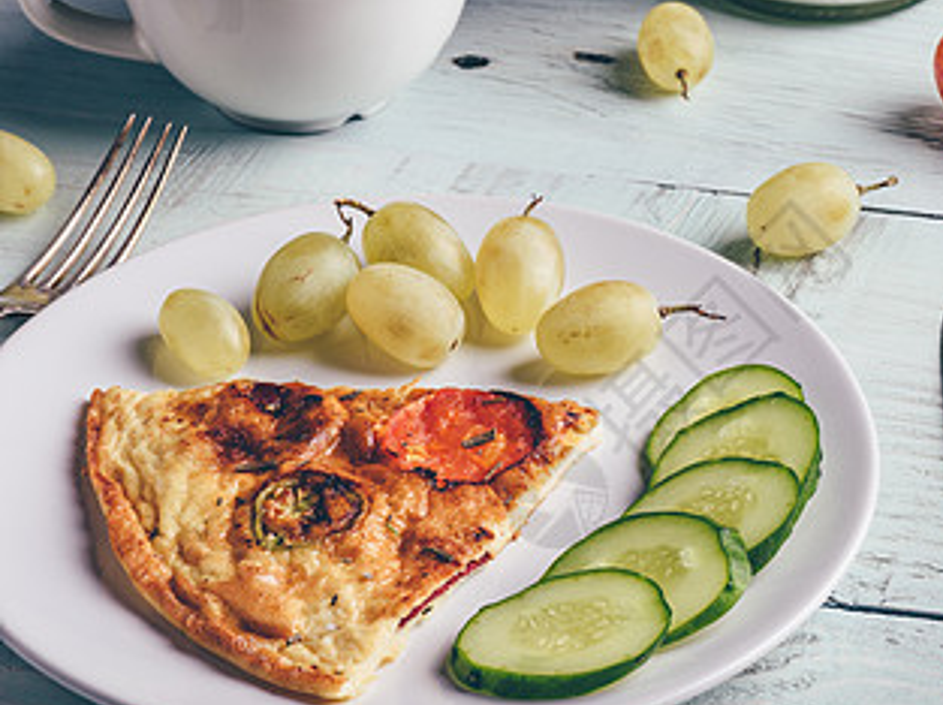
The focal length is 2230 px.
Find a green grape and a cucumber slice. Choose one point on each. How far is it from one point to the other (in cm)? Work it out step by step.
Green grape: pixel (805, 209), depth ≈ 62.1 cm
Cucumber slice: pixel (561, 637), depth ≈ 48.3 cm
Gap in the image plane ≈ 12.0 cm
Depth gap = 62.1 - 48.3 = 13.8 cm
Distance = √(gap in the image plane² + depth gap²) = √(12.0² + 13.8²) = 18.3 cm
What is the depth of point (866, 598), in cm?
53.4
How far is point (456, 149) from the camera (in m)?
0.68
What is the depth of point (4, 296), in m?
0.59
